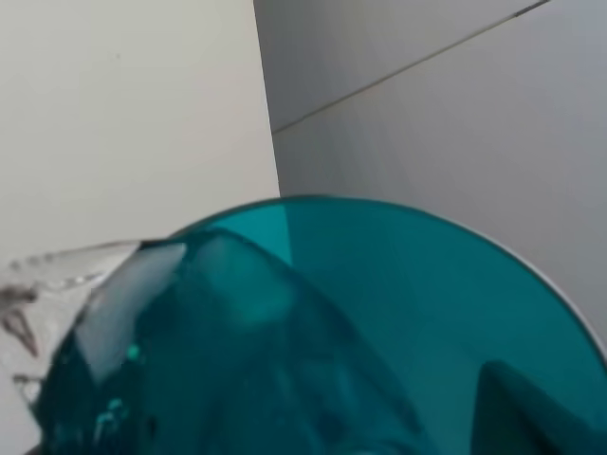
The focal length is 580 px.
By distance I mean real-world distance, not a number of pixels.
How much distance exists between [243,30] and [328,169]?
16.9cm

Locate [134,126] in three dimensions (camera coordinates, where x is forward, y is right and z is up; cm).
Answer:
(35.9, -10.6, 6.3)

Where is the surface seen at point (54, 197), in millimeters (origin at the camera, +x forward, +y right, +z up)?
(297, -128, 16)

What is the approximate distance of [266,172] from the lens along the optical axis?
1.558 ft

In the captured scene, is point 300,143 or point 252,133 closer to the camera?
point 252,133

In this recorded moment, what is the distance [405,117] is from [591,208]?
0.186 m

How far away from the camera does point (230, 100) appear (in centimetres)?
45.9

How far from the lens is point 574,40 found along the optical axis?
458 mm

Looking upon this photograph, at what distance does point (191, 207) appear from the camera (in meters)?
0.382

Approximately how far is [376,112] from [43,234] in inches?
14.63

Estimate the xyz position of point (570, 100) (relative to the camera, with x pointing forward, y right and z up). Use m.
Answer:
(0.462, 0.210, 0.102)

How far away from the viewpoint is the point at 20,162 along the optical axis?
28.6 centimetres

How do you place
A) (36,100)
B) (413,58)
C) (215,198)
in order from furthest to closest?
(413,58)
(215,198)
(36,100)

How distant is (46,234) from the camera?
0.287 m

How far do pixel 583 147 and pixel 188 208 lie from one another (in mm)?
309

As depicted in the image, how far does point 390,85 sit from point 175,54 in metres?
0.230

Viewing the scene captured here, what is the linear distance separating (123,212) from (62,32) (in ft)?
0.356

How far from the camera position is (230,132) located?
0.446m

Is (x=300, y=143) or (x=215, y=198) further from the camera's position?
(x=300, y=143)

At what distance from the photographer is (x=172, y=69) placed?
0.407 meters

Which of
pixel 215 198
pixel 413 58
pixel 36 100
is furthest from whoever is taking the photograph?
pixel 413 58

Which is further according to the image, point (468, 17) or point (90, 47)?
point (468, 17)

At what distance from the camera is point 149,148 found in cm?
36.5
